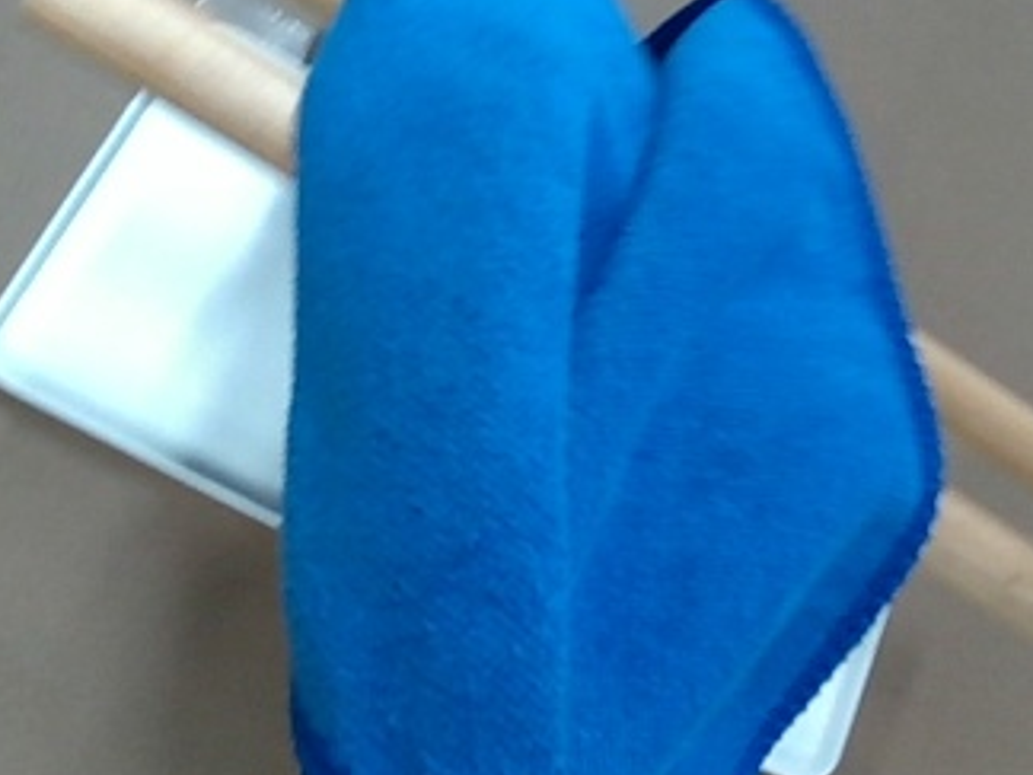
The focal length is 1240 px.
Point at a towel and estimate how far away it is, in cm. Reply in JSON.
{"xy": [613, 464], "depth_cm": 15.1}
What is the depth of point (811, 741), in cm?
33.1
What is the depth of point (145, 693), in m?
0.28
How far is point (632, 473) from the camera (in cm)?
15.2
